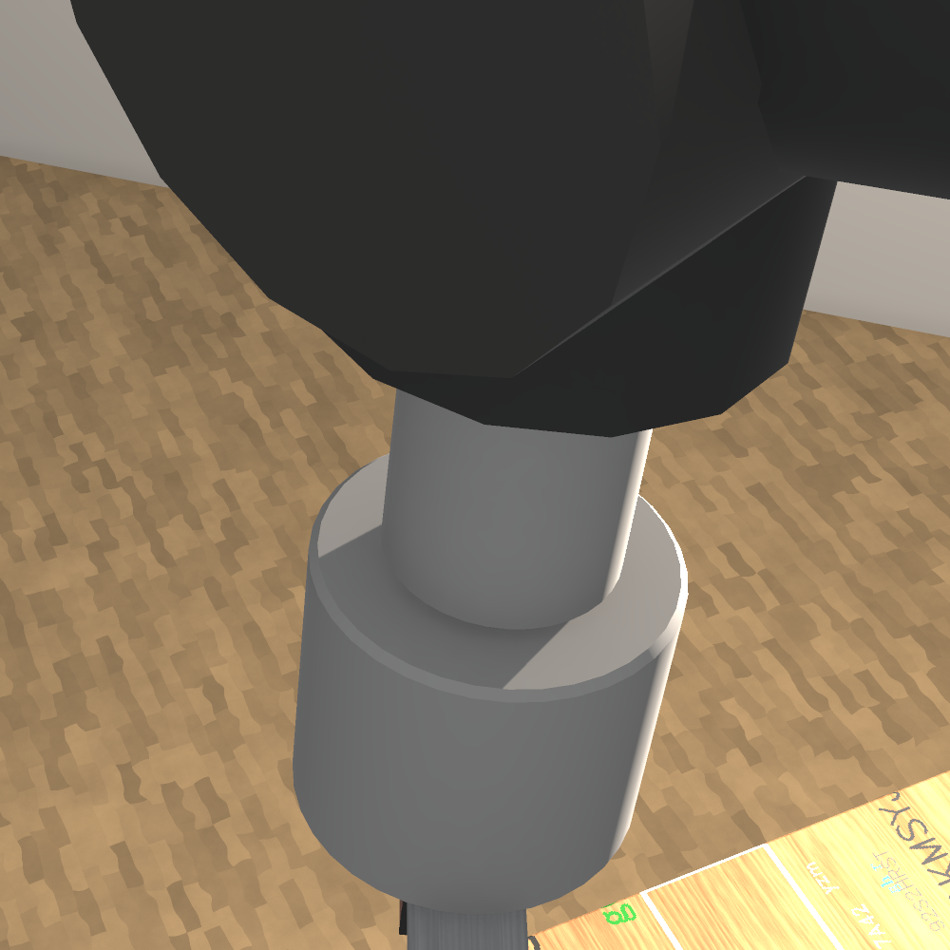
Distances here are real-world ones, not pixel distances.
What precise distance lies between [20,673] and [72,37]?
1.048m

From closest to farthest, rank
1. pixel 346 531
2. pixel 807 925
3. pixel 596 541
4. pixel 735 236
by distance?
pixel 735 236 → pixel 596 541 → pixel 346 531 → pixel 807 925

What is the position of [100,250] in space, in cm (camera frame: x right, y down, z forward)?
(-53.2, -31.9, 275.4)

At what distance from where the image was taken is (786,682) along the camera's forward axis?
2.120 m

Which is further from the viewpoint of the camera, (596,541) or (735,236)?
(596,541)

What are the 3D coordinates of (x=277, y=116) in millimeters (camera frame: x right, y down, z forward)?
(-25, -45, 242)

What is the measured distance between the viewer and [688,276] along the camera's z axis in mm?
257

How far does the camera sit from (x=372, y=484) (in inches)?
13.81

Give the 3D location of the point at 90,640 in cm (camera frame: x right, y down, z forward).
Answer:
(-43.0, 18.6, 217.3)

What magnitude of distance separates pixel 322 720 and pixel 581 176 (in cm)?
15.9

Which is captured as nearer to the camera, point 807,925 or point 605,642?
point 605,642

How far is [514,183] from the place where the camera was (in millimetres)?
217

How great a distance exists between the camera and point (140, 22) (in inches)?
9.95

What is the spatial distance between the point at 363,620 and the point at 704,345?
87 millimetres

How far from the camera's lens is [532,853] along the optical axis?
0.344 meters

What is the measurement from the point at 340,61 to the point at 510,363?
0.134 feet

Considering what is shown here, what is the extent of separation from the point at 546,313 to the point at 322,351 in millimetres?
2362

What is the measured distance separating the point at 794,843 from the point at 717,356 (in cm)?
68.8

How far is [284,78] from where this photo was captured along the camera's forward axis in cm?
23.7

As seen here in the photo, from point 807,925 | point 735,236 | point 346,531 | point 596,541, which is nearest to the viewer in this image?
point 735,236

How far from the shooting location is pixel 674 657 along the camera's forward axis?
7.050 feet

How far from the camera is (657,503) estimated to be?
2.342 meters
